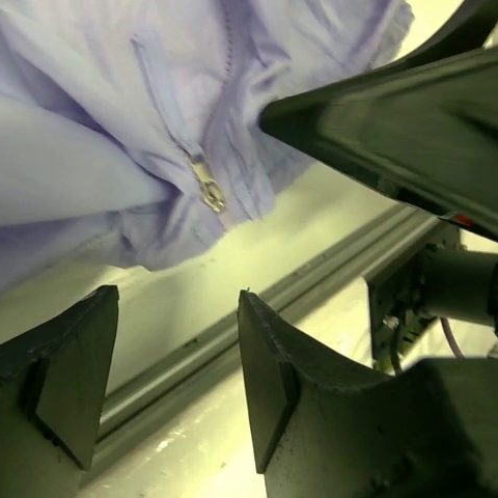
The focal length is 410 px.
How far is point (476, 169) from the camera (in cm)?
11.5
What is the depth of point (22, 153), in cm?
12.2
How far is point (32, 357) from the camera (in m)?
0.083
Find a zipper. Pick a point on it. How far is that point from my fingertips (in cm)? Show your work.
Where the fingertips would meet: at (175, 298), depth: about 14.9 cm
Zipper: at (148, 46), depth: about 16.0 cm
Forward = object depth - fingertip depth = 16.0 - 14.9 = 1.1 cm
Right of the fingertips: about -1.1 cm
Down from the fingertips: about -9.8 cm
Distance = sqrt(forward^2 + right^2 + down^2) = sqrt(1.1^2 + (-1.1)^2 + (-9.8)^2) = 9.9 cm
